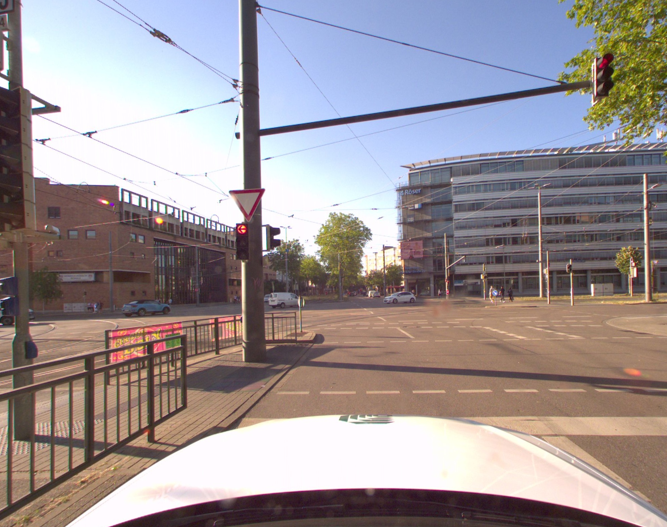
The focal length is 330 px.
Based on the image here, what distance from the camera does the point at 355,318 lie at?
65.5 ft

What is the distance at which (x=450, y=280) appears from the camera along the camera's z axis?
6485 cm

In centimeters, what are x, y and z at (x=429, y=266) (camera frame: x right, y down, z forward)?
(1859, 68, 6144)

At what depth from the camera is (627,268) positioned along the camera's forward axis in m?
37.2

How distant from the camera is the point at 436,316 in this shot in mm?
18322

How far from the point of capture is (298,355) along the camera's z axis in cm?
801

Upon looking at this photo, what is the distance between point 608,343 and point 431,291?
53969 mm

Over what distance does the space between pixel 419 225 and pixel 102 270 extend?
180 feet

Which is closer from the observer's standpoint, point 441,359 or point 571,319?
point 441,359

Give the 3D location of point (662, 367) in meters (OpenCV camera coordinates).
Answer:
(6.35, 1.97, 5.63)

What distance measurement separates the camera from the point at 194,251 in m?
63.7

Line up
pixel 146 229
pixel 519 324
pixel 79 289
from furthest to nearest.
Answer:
pixel 146 229 → pixel 79 289 → pixel 519 324

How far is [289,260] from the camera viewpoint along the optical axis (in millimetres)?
77857

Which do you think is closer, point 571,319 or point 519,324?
point 519,324

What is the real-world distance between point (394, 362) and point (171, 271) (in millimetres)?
68410

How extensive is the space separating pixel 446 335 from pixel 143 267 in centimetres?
6350

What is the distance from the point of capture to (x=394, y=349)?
27.9 feet

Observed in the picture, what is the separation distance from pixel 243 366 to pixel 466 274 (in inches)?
2339

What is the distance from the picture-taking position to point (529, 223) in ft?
184

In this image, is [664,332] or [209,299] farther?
[209,299]

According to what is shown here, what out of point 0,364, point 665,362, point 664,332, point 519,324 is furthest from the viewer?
point 519,324

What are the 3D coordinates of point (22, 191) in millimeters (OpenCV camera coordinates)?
(-2894, -651, 3411)

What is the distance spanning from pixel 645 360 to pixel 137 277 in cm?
7064
